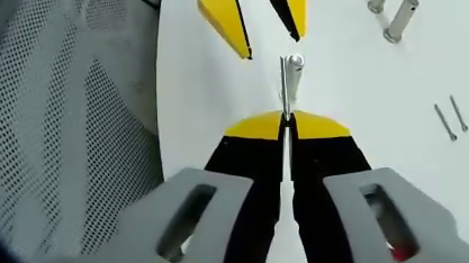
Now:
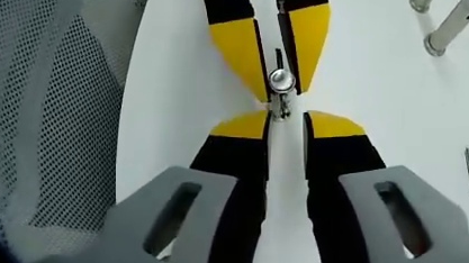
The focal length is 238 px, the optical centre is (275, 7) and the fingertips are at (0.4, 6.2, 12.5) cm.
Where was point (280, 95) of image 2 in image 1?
[295, 72]
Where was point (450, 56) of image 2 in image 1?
[406, 41]
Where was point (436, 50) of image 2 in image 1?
[394, 38]
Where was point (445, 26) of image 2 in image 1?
[397, 19]
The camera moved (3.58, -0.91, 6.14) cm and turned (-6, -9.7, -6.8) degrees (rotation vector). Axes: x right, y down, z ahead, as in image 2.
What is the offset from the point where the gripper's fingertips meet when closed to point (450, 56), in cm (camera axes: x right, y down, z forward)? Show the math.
In image 1: (406, 41)
Lens distortion: too large to triangulate
Depth ≈ 19.1 cm
Right of the camera ≈ 17.8 cm
Down from the camera ≈ 5.0 cm
Offset = (right, down, depth) - fingertips = (17.8, 5.0, 19.1) - (0.4, 6.2, 12.5) = (17.4, -1.2, 6.6) cm
Between the fingers? no
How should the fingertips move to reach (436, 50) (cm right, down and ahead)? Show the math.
In image 1: (394, 38)
Lens distortion: too large to triangulate
Depth ≈ 18.9 cm
Right of the camera ≈ 15.5 cm
Down from the camera ≈ 4.1 cm
Offset = (right, down, depth) - fingertips = (15.5, 4.1, 18.9) - (0.4, 6.2, 12.5) = (15.1, -2.1, 6.4) cm
Between the fingers? no
